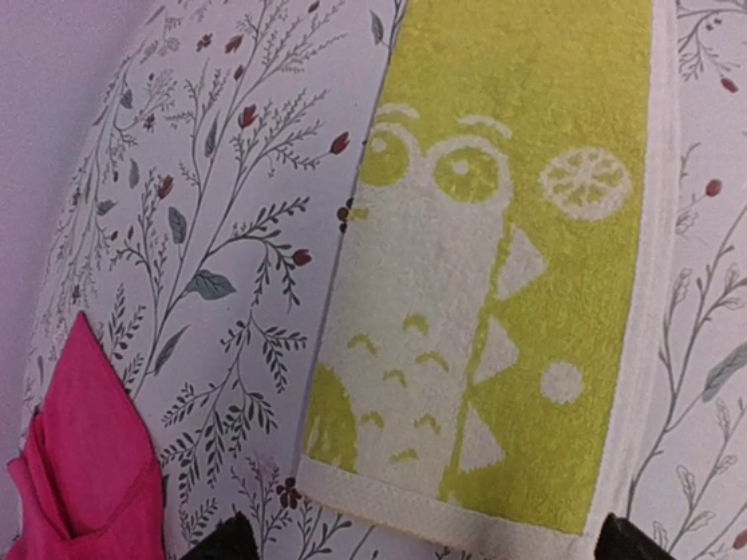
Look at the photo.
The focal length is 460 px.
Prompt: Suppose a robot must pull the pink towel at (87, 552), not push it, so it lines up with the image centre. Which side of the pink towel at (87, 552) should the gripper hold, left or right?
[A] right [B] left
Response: [A]

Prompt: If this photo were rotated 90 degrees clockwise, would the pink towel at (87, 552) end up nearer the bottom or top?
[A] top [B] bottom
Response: [A]

